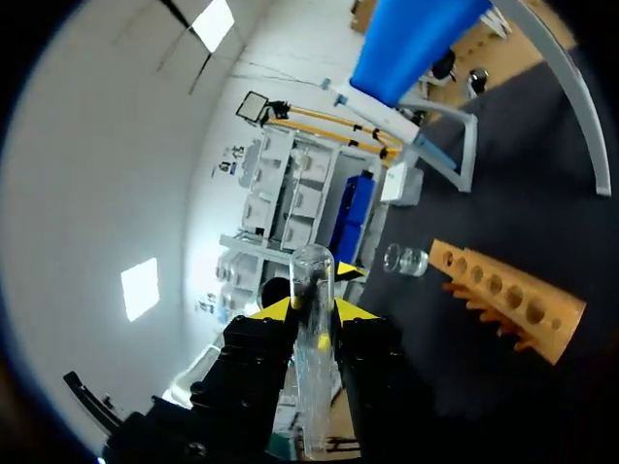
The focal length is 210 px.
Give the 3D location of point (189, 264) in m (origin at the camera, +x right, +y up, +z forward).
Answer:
(-1.696, -0.465, 2.535)

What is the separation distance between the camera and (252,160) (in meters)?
2.275

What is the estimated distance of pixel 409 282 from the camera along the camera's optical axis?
444 millimetres

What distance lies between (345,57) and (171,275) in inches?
150.19

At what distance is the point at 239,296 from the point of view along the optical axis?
6.639ft

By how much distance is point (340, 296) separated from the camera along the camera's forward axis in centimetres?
194.3

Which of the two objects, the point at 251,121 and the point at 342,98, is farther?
the point at 251,121

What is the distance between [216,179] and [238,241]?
1004mm

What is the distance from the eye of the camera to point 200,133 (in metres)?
2.149

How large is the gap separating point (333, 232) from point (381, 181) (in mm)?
795

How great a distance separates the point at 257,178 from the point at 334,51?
213.8 cm

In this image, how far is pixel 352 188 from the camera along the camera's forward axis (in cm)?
206.3

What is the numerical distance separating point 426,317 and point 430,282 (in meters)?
0.073

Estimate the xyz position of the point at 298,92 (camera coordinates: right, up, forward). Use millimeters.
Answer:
(-142, 1704, 2104)

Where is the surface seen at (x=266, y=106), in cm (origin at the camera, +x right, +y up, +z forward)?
(-38.4, 109.9, 153.7)

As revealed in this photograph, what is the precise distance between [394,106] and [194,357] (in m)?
4.315

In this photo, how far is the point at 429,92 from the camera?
177.4cm

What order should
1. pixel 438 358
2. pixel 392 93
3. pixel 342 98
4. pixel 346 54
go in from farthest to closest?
pixel 346 54 → pixel 438 358 → pixel 342 98 → pixel 392 93

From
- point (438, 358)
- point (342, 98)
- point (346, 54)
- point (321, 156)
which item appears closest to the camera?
point (342, 98)

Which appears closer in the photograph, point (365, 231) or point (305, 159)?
point (305, 159)

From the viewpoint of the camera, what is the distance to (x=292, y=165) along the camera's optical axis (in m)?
1.999

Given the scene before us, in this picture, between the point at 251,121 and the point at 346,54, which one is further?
the point at 346,54

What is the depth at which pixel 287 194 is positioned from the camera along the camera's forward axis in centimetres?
215.8
